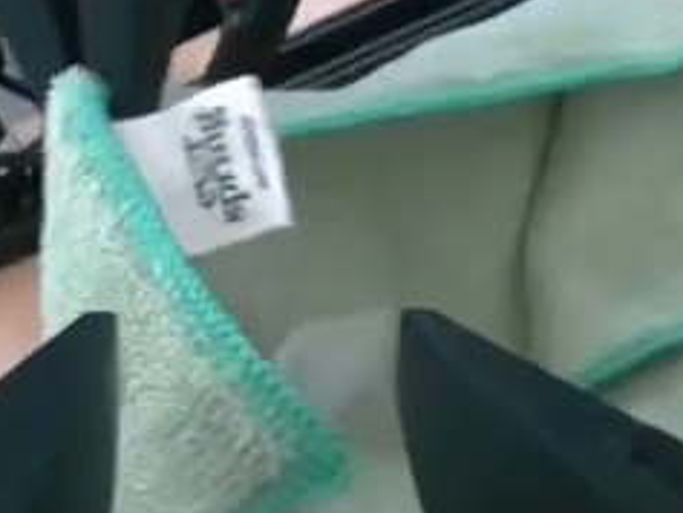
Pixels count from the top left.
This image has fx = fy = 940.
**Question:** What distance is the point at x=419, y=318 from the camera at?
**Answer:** About 10.7cm

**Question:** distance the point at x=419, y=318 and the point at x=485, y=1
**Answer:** About 38.3cm

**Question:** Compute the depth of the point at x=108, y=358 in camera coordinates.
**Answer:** About 9.2cm

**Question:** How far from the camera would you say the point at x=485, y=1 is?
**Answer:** About 46.2cm

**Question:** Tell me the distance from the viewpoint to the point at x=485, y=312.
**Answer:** About 24.9cm

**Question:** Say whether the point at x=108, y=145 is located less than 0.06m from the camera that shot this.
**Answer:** Nope

